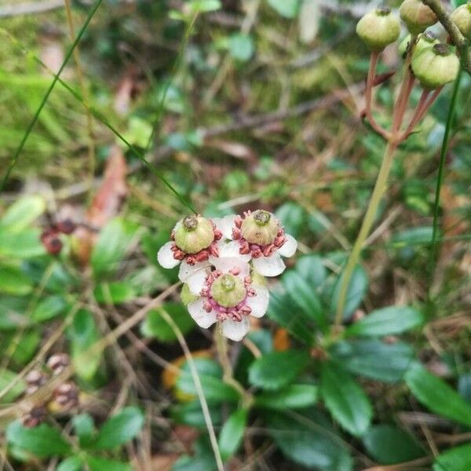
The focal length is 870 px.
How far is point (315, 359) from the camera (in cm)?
19.4
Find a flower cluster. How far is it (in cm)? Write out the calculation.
Location: (228, 266)
Opposite edges: (191, 316), (265, 211)
Span in the image = sqrt((265 - 191)^2 + (316 - 211)^2) = 128 px
Physical span: about 2.1 cm
Distance = focal length * physical span / span in the image = 870 * 2.1 / 128 = 14.3 cm
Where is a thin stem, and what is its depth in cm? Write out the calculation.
Location: (443, 166)
Opposite edges: (430, 274), (460, 68)
Span in the image = sqrt((460 - 430)^2 + (274 - 68)^2) = 208 px
Physical span: about 3.5 cm
Distance = focal length * physical span / span in the image = 870 * 3.5 / 208 = 14.6 cm
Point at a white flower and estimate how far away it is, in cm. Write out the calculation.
Location: (229, 297)
Opposite edges: (224, 335), (234, 257)
Span in the image = sqrt((234 - 224)^2 + (335 - 257)^2) = 79 px
Physical span: about 1.3 cm
Distance = focal length * physical span / span in the image = 870 * 1.3 / 79 = 14.3 cm
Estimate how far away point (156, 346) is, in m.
0.22
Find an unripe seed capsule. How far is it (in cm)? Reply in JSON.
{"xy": [378, 29], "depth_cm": 14.3}
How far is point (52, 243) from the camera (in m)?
0.20
